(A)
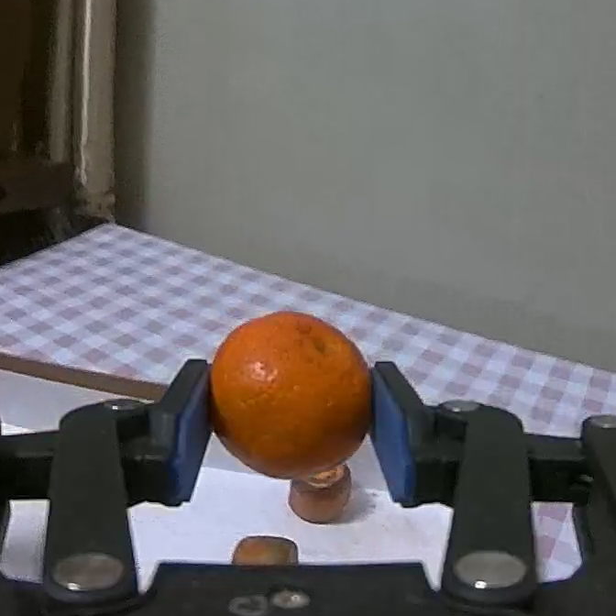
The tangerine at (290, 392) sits 12 cm from the camera.
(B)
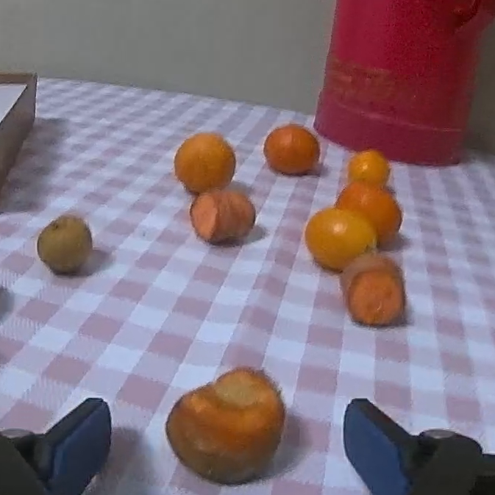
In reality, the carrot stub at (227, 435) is 3 cm wide.
